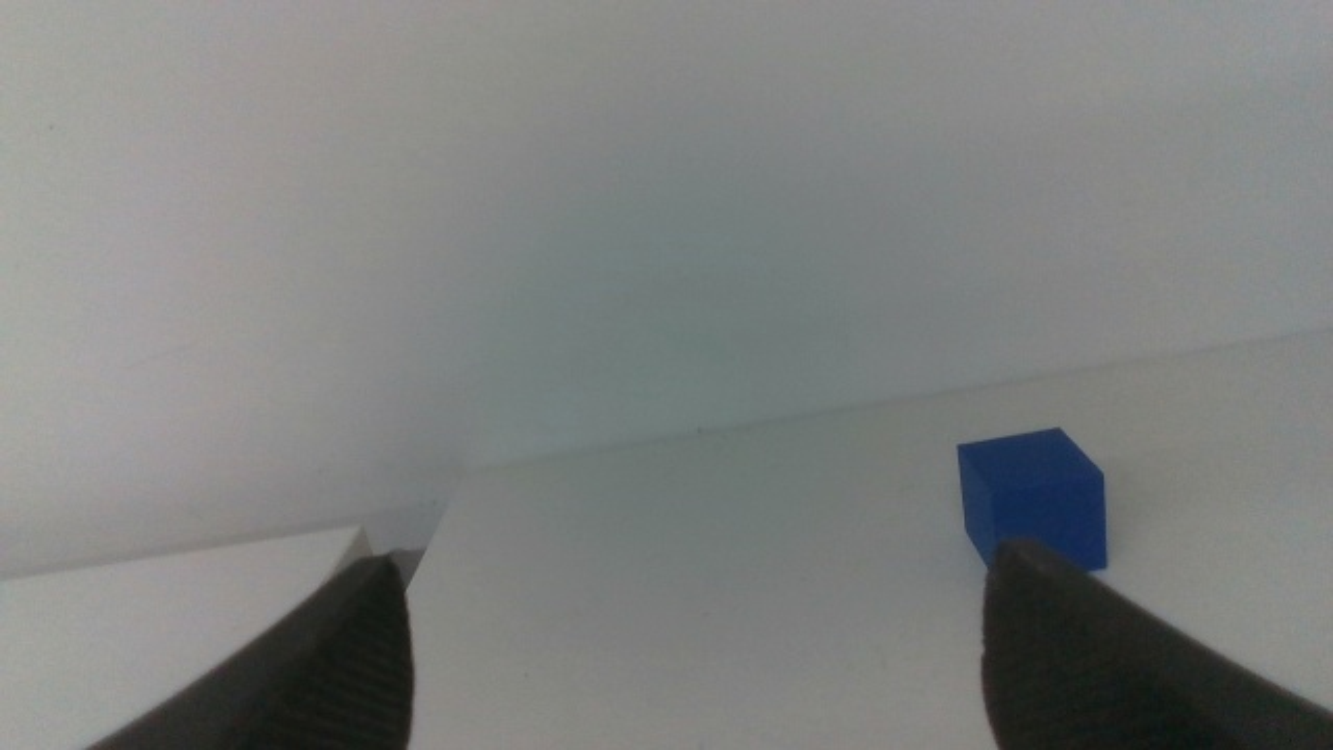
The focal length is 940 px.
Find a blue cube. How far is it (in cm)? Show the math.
Position in the image: (1034, 486)
Edges: (965, 506), (1103, 497)
Apparent size = sqrt((1103 - 965)^2 + (506 - 497)^2) = 138 px
Real size ≈ 6.2 cm
Distance from the camera = focal length * real size / apparent size = 940 * 6.2 / 138 = 42.2 cm
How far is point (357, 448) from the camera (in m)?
0.686
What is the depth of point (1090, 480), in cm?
42.4
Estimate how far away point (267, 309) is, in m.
0.648
